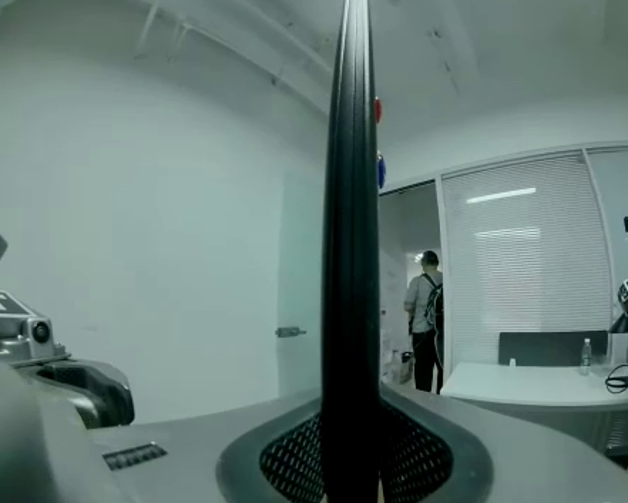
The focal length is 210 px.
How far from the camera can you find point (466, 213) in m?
1.38

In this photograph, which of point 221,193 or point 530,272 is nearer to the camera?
point 530,272

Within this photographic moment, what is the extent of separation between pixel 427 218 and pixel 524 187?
870mm

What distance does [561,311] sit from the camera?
77.3 centimetres

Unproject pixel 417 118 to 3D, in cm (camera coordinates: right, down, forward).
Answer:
(98.0, -138.1, 185.6)

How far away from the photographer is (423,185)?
1.74m

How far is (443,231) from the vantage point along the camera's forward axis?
58.32 inches

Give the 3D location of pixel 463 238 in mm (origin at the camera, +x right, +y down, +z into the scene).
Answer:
(1116, -122, 1375)

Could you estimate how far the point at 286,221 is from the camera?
186.7 cm

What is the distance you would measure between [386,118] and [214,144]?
1766 millimetres

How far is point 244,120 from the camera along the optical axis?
5.746 feet

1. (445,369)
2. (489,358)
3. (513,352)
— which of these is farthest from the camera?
(445,369)

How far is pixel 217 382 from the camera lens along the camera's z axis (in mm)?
1281

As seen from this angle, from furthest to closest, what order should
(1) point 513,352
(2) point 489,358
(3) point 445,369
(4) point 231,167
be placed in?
(4) point 231,167 > (3) point 445,369 > (2) point 489,358 > (1) point 513,352

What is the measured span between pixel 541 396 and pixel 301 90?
2.91 m

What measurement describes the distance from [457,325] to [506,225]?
83.2 cm

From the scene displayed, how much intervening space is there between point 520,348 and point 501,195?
44.15 inches

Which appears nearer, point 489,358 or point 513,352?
point 513,352

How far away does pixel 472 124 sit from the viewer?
1439 mm

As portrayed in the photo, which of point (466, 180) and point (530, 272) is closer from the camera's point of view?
point (530, 272)

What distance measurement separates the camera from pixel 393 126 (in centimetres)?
205.5

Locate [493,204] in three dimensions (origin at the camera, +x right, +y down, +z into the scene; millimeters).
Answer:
(1298, -391, 1238)

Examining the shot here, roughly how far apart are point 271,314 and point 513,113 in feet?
8.57
